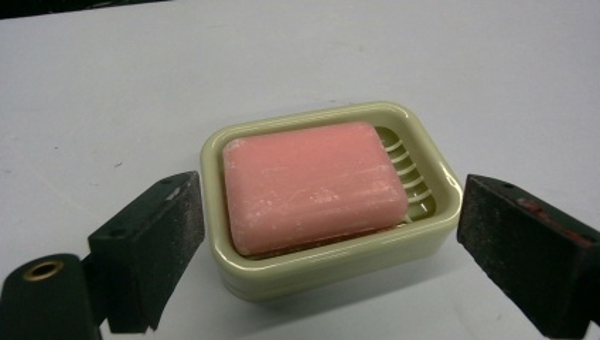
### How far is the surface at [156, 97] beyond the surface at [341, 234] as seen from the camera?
Approx. 8.8 cm.

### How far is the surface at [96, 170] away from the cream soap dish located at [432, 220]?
Approx. 18.8 cm.

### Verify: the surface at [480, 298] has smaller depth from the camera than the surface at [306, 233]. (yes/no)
No.

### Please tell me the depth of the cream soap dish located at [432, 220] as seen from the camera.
Approx. 13.8 cm.

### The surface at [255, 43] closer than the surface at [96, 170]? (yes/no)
No.

